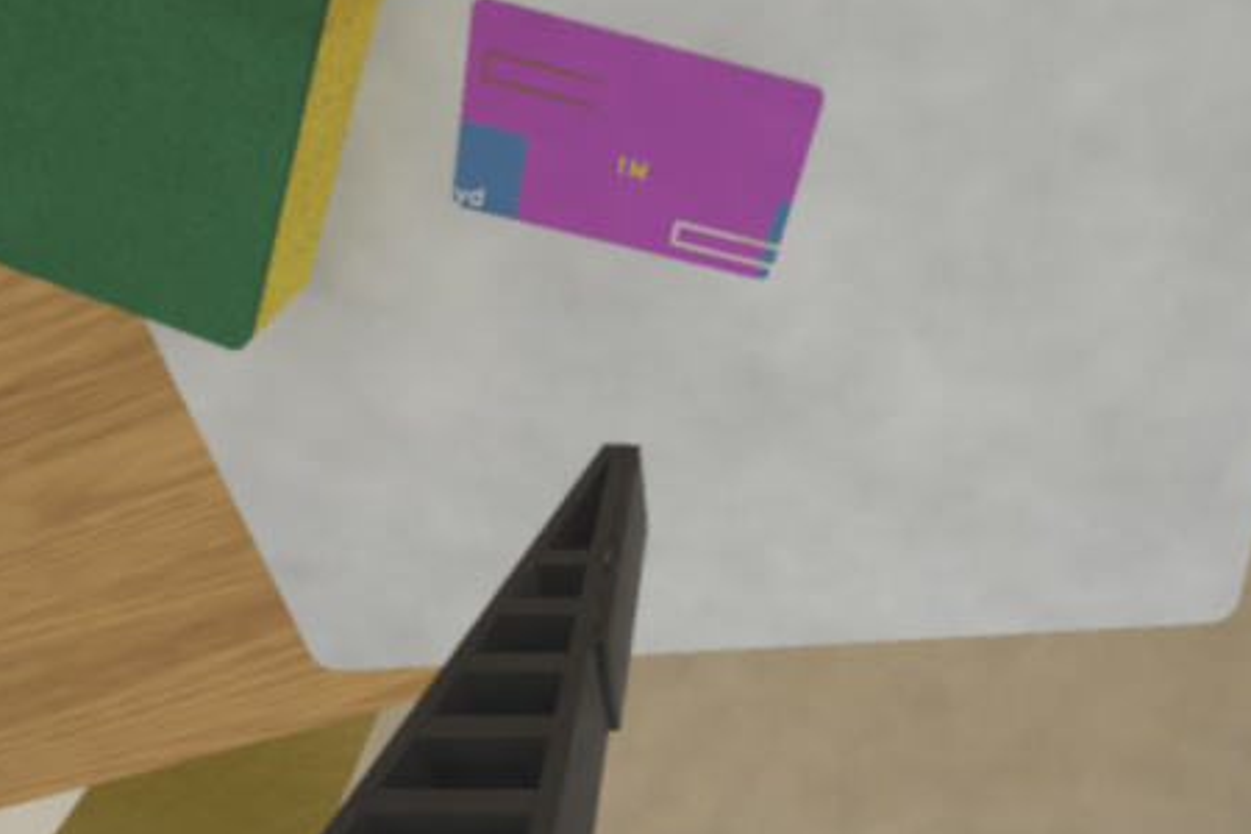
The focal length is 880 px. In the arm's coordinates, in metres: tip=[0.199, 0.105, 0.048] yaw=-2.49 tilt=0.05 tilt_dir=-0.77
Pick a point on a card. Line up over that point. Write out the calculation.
Card: pixel (629, 140)
Where the gripper would land: (872, 207)
Offset right in the image ≈ -0.062 m
Offset up in the image ≈ 0.020 m
Image right, in the arm's axes = (cos(yaw), sin(yaw)) = (cos(-2.49), sin(-2.49)) = (-0.795, -0.606)
Image up, in the arm's axes = (-sin(yaw), cos(yaw)) = (0.606, -0.795)
Move = offset right × image right + offset up × image up = -0.062 × (-0.795, -0.606) + 0.020 × (0.606, -0.795) = (0.061, 0.022) m
New position = tip + move = (0.199, 0.105) + (0.061, 0.022) = (0.260, 0.127) m
Length of the move = √(0.061² + 0.022²) = 0.065 m
Lined up before moving (within 0.02 m)? 0.065 ≥ 0.02, so no
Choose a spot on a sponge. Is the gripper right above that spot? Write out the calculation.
Sponge: pixel (145, 45)
Where the gripper would land: (872, 207)
Offset right in the image ≈ -0.152 m
Offset up in the image ≈ 0.050 m
Image right, in the arm's axes = (cos(yaw), sin(yaw)) = (cos(-2.49), sin(-2.49)) = (-0.795, -0.606)
Image up, in the arm's axes = (-sin(yaw), cos(yaw)) = (0.606, -0.795)
Move = offset right × image right + offset up × image up = -0.152 × (-0.795, -0.606) + 0.050 × (0.606, -0.795) = (0.151, 0.052) m
New position = tip + move = (0.199, 0.105) + (0.151, 0.052) = (0.350, 0.157) m
Length of the move = √(0.151² + 0.052²) = 0.160 m
Lined up (within 0.02 m)? 0.160 ≥ 0.02, so no
